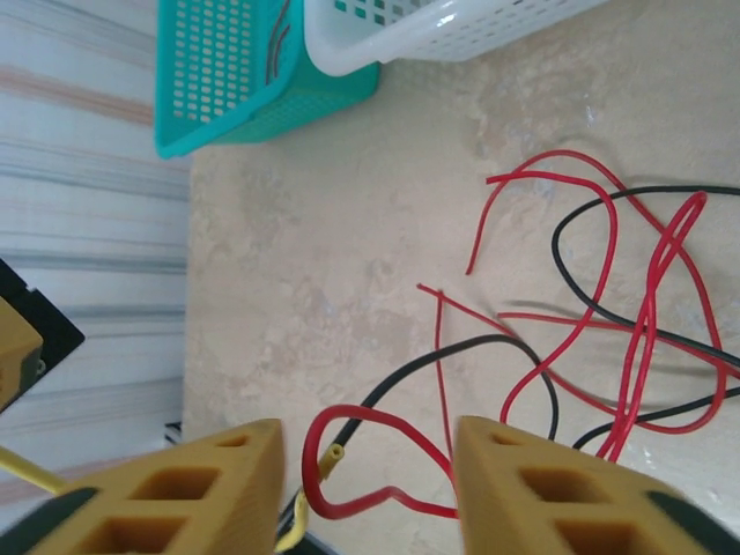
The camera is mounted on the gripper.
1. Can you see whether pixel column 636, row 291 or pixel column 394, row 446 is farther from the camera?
pixel column 394, row 446
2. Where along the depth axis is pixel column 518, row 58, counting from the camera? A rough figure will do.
0.29 meters
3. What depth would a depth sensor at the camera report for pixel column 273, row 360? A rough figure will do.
0.49 meters
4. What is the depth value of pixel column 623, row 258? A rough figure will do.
0.24 meters
